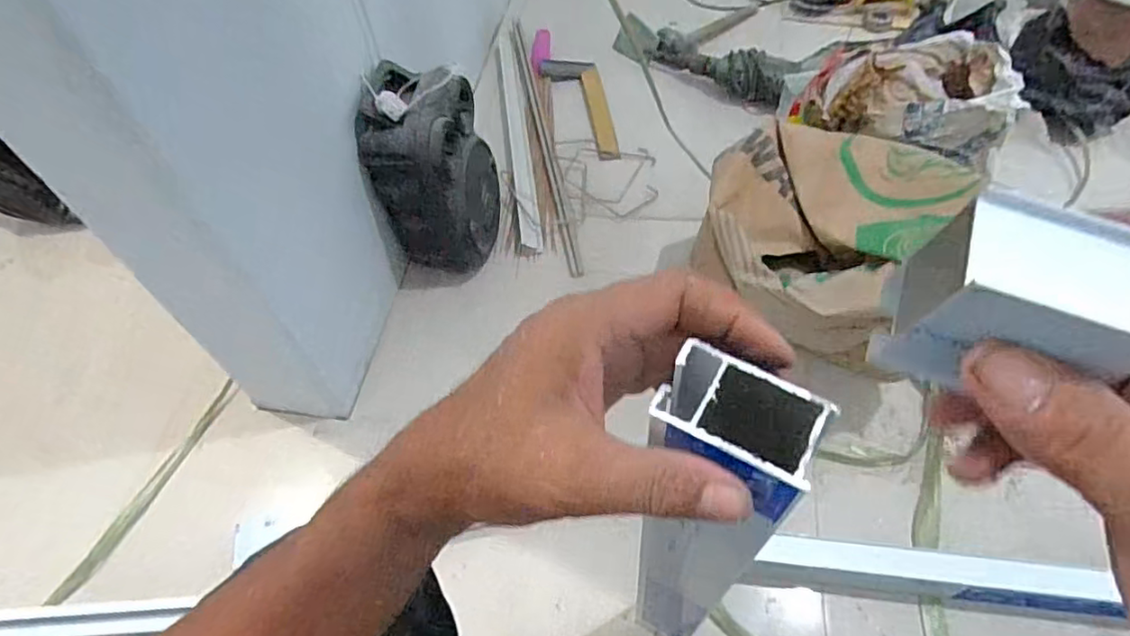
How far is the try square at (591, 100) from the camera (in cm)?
124.0
